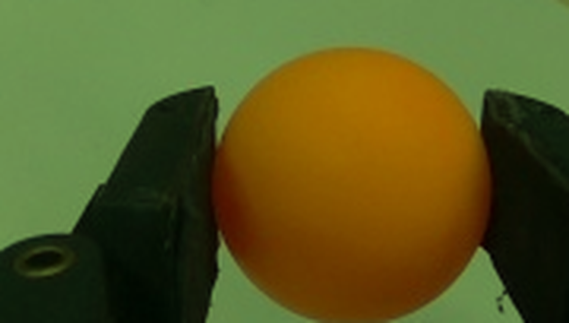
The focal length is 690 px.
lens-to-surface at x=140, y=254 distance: 2.8 in
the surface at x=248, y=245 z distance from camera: 3.5 in
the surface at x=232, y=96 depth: 12.0 in
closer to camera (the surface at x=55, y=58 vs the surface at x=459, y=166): the surface at x=459, y=166
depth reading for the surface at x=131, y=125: 11.3 in
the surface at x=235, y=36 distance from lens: 12.7 in
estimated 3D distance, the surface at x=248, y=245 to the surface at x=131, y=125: 8.2 in
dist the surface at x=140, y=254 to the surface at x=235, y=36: 10.3 in
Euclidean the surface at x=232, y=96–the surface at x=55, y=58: 3.1 in
